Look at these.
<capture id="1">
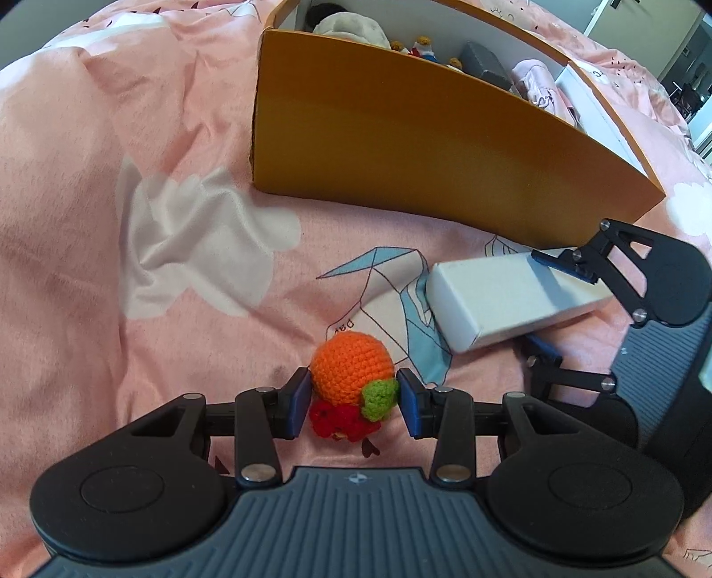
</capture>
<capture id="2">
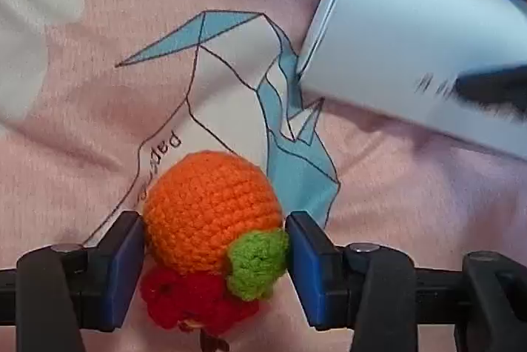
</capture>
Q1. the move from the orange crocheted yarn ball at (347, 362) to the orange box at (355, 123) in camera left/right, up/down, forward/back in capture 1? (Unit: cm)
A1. right 0.3, up 11.7 and forward 1.2

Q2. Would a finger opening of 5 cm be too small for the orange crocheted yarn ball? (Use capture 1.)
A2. no

